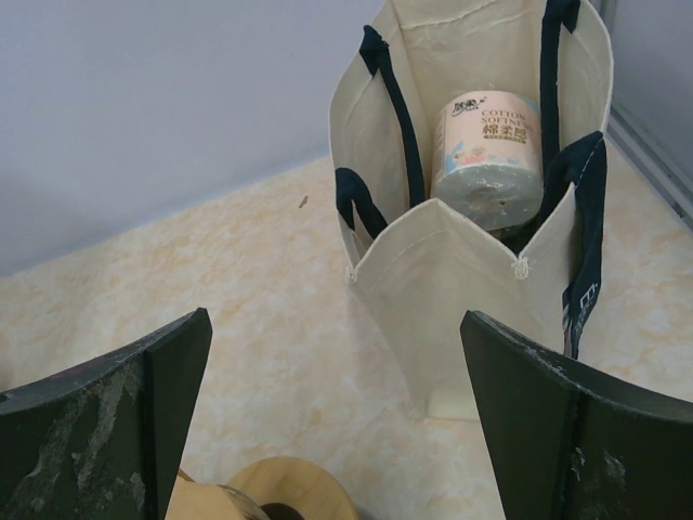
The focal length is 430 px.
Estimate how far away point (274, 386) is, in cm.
50.1
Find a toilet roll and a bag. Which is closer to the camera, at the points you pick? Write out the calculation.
Toilet roll: at (487, 157), depth ~ 38.5 cm
Bag: at (425, 265), depth ~ 27.1 cm
Compare the depths: 27.1 < 38.5
Closer: bag
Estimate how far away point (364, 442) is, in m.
0.429
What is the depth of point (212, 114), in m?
0.654
